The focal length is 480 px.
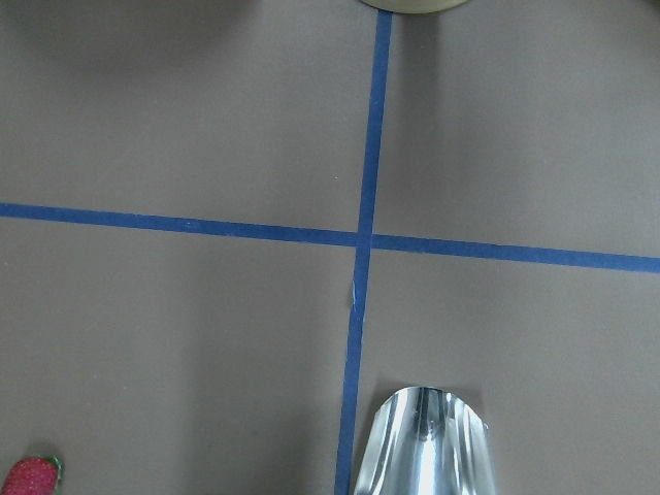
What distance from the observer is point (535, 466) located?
0.313 metres

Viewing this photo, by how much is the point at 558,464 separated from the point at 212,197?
0.293 metres

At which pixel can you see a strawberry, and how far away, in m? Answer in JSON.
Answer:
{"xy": [31, 477], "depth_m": 0.317}

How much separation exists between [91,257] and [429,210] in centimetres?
24.0

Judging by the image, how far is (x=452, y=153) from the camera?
32.2 cm

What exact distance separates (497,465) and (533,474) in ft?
0.078

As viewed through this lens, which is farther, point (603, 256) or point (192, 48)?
point (192, 48)

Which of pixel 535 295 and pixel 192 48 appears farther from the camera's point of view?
pixel 192 48

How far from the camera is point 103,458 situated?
1.100ft

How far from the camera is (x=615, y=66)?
0.315m

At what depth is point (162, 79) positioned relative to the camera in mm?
338

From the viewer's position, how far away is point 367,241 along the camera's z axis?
0.325 metres

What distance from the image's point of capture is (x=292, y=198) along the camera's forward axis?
12.96 inches

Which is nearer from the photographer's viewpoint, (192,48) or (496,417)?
(496,417)

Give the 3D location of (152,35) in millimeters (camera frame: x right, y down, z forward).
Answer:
(-128, -150, 339)

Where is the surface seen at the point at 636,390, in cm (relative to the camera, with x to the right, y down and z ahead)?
(19.9, 9.4, 31.0)

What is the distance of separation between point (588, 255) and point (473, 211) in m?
0.079

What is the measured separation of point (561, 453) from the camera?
0.312 meters
